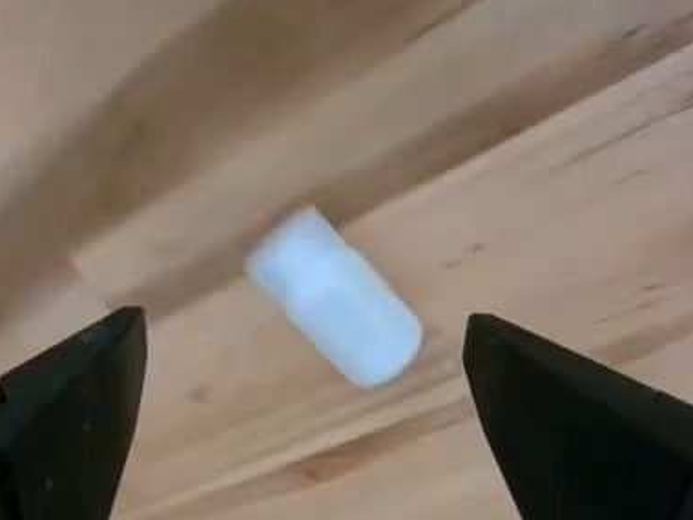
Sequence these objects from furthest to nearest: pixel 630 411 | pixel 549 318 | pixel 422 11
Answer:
pixel 549 318
pixel 422 11
pixel 630 411

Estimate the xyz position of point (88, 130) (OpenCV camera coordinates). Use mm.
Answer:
(-100, -50, 215)

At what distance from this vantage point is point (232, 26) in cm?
19.7

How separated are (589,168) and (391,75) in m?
0.08

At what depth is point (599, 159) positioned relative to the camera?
21.5 centimetres

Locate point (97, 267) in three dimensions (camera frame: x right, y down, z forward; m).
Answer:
(-0.107, 0.003, 0.243)

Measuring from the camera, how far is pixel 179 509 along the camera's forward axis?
0.999ft

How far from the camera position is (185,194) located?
227 millimetres

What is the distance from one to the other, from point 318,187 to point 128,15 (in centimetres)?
9.2

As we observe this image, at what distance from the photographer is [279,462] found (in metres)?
0.29

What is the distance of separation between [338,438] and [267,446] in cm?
3.5

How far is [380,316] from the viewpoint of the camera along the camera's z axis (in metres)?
0.22

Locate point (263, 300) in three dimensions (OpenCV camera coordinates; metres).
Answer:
(-0.035, 0.017, 0.246)

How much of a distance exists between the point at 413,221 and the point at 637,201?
0.08 meters

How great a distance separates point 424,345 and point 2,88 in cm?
19.7

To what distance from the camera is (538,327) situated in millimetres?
246

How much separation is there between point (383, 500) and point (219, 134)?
191mm

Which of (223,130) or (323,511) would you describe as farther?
(323,511)

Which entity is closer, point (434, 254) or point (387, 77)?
point (387, 77)

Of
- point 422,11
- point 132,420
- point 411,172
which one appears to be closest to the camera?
point 132,420

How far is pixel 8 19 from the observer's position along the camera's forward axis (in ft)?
0.65

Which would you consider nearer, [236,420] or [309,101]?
[309,101]

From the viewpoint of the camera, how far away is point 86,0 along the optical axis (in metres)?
0.19
